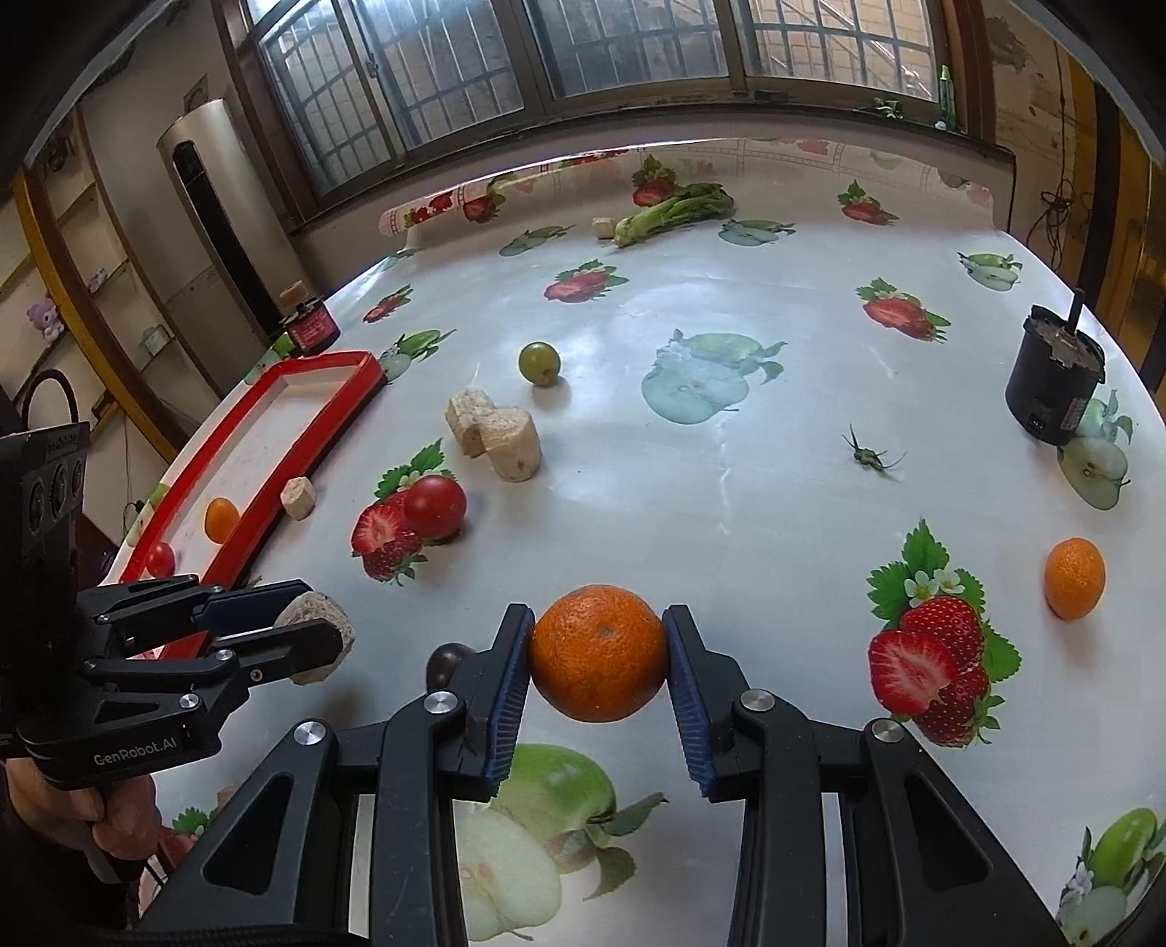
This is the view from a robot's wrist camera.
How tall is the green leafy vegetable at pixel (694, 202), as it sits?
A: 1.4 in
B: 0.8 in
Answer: A
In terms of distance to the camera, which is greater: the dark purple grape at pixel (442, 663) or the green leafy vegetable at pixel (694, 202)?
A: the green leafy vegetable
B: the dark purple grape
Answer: A
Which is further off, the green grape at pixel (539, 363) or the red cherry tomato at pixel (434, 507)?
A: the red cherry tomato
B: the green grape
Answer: B
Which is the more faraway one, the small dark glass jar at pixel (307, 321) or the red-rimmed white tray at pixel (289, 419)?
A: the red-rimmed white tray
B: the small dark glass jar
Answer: B
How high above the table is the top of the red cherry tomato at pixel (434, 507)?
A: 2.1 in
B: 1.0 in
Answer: B
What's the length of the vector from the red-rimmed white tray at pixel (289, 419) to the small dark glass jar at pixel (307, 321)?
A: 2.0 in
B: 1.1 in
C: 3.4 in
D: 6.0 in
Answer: D
